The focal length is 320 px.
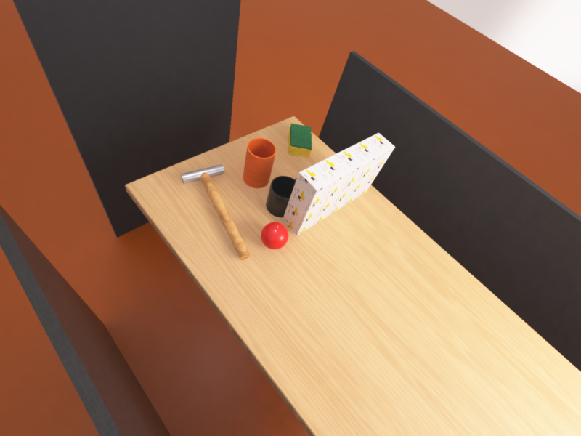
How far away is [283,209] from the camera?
2.614 feet

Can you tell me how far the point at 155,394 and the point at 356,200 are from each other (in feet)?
3.270

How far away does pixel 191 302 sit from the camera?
135.9 centimetres

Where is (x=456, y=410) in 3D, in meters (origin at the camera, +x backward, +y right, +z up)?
(-0.646, 0.339, -0.392)

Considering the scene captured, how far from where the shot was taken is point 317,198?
69.5 cm

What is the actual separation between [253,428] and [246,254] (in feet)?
2.660

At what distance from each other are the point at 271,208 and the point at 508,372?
26.16 inches

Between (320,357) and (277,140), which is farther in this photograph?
(277,140)

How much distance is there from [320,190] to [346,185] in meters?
0.121

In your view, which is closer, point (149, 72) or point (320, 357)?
point (320, 357)

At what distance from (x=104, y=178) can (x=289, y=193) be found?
75.3cm

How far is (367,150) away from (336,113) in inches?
20.07

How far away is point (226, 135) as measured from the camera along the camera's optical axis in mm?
1461

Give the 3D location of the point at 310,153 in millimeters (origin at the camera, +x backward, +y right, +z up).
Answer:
(-989, 62, 201)

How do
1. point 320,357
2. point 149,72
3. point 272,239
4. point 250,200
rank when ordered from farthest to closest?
point 149,72, point 250,200, point 272,239, point 320,357

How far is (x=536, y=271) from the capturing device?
3.090ft

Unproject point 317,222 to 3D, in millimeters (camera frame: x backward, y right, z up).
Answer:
(-837, 70, -12)

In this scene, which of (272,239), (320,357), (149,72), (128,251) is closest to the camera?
(320,357)

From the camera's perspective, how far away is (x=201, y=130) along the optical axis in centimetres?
132.8

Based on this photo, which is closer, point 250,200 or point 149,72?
point 250,200

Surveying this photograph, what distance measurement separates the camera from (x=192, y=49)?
1.031 metres

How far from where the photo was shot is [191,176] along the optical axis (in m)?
0.807

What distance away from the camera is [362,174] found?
0.792m
